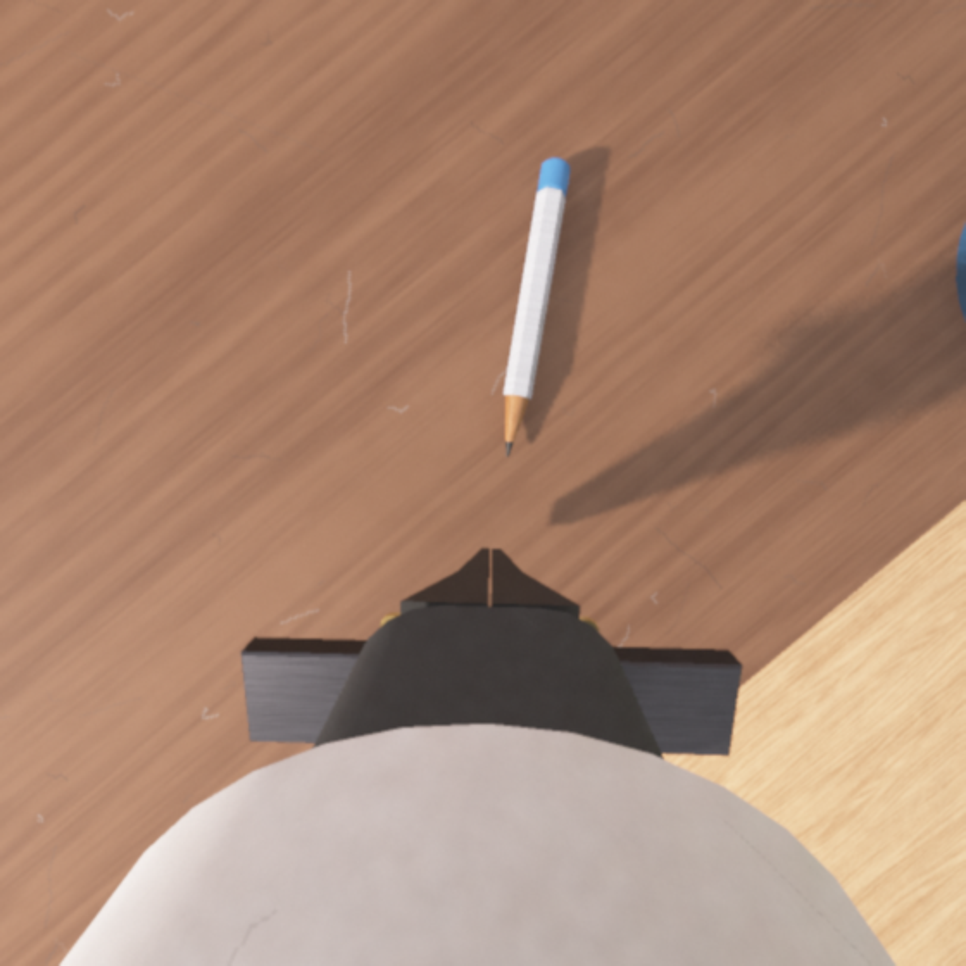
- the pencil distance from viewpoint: 15.4 centimeters.
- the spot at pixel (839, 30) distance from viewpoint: 16.4 centimeters.
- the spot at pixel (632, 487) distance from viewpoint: 17.2 centimeters.
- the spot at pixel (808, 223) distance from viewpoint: 16.9 centimeters.
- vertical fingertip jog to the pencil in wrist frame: 8.8 centimeters up.
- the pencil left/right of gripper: Right.
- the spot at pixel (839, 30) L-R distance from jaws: 12.4 centimeters right.
